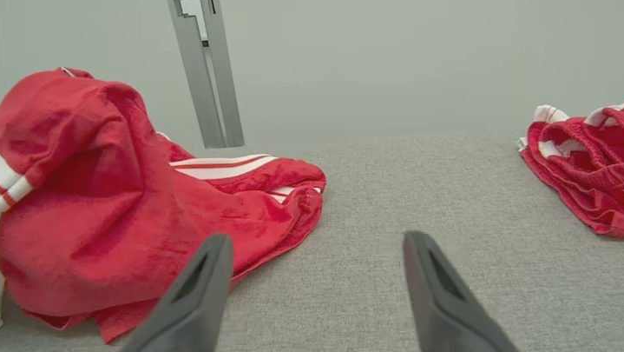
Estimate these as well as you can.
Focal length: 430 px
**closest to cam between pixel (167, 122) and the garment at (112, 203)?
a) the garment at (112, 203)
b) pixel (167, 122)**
a

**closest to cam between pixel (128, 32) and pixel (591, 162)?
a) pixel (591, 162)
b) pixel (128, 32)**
a

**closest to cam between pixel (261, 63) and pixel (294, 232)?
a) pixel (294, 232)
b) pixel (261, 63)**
a

